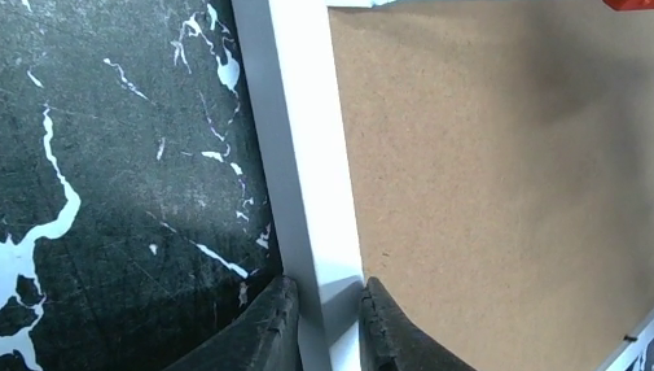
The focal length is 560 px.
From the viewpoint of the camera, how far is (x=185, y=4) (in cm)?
12.1

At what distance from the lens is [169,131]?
0.401 feet

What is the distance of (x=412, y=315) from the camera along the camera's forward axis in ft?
0.594

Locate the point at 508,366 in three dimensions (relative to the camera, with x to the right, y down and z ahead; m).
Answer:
(0.076, 0.075, 0.228)

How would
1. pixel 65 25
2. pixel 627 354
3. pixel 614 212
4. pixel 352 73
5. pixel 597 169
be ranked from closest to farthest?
pixel 65 25, pixel 352 73, pixel 597 169, pixel 614 212, pixel 627 354

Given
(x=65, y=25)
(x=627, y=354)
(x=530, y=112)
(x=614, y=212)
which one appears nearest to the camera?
(x=65, y=25)

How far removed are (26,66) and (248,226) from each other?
0.059 m

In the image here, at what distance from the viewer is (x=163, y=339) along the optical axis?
12.9 cm

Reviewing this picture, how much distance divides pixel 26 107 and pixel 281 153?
0.054m

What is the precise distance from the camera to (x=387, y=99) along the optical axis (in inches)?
6.18

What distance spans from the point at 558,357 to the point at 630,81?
13.1 centimetres

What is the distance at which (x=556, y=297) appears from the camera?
245mm

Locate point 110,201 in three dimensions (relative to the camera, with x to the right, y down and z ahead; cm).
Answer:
(-4.5, 0.3, 11.6)

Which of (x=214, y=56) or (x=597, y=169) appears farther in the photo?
(x=597, y=169)

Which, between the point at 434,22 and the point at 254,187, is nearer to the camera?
the point at 254,187

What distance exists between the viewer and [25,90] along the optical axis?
10.3 centimetres

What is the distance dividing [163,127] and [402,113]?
70 mm

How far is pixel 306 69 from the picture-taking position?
129mm

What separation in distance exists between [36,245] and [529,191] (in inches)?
6.76

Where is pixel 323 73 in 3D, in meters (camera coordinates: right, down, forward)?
(-0.001, -0.026, 0.132)

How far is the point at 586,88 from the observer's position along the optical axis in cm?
23.0

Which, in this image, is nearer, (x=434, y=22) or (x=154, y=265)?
(x=154, y=265)

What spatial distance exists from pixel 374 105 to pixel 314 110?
0.028 meters
